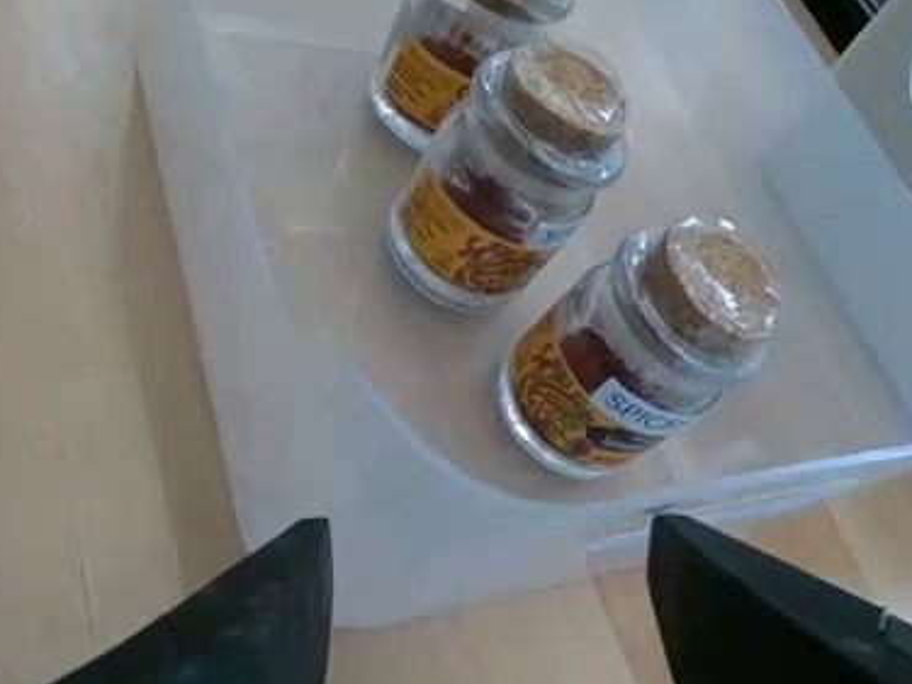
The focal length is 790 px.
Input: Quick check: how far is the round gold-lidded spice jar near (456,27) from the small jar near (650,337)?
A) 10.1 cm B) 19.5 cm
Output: A)
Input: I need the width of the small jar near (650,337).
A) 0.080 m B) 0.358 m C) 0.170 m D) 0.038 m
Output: D)
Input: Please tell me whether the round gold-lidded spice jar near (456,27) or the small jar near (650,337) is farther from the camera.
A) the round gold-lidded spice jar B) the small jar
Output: A)
